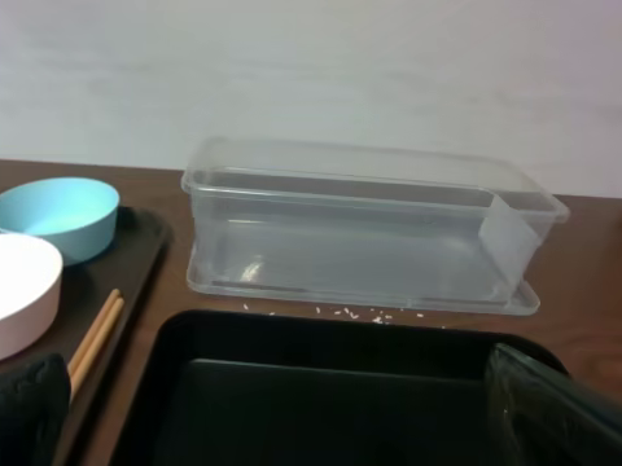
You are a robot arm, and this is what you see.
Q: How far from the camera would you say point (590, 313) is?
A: 42.0 centimetres
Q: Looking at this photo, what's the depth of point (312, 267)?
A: 42.3 centimetres
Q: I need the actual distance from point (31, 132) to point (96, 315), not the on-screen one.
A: 38.5 centimetres
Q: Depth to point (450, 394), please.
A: 31.1 centimetres
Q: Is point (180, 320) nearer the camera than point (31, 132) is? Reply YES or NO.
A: YES
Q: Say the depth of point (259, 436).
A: 26.0 centimetres
